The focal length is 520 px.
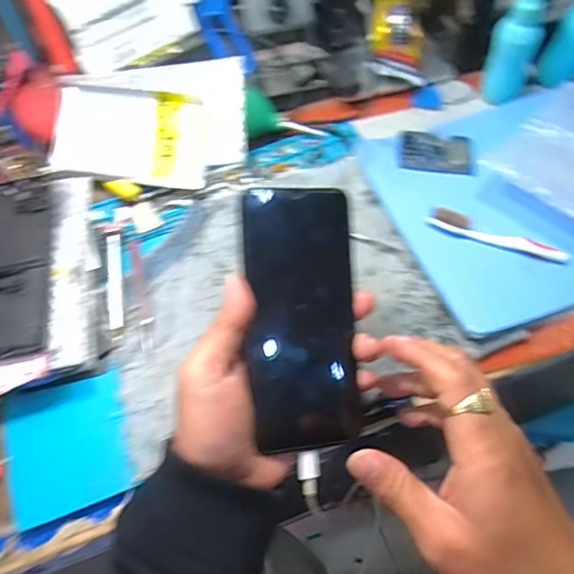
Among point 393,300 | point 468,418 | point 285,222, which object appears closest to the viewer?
point 468,418

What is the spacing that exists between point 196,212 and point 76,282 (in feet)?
0.38

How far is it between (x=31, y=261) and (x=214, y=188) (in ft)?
0.53

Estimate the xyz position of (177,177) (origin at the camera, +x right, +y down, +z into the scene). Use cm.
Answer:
(-9.7, -9.7, 46.5)

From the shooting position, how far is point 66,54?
48.1cm

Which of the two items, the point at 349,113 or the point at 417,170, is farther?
the point at 349,113

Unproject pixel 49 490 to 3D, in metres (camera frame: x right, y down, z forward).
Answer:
(-0.156, 0.134, 0.346)

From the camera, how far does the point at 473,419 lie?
0.27m

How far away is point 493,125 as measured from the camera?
466 mm

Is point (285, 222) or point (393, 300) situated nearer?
point (285, 222)

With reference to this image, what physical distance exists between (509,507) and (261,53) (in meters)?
0.46

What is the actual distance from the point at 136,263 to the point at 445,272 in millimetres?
245

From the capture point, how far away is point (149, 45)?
48.1cm

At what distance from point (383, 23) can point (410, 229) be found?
255mm

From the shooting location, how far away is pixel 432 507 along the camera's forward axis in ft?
0.89

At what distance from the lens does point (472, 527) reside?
0.837ft

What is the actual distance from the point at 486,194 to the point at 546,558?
0.29 meters

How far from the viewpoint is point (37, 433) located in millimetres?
361

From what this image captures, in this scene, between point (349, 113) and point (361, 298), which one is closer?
point (361, 298)

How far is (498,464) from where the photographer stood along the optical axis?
0.26 metres

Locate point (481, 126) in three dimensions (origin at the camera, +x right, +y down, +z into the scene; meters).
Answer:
(0.175, -0.144, 0.470)

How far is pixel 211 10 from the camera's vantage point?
52.4cm

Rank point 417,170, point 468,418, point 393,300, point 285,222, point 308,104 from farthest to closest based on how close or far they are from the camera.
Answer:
point 308,104 > point 417,170 > point 393,300 > point 285,222 > point 468,418
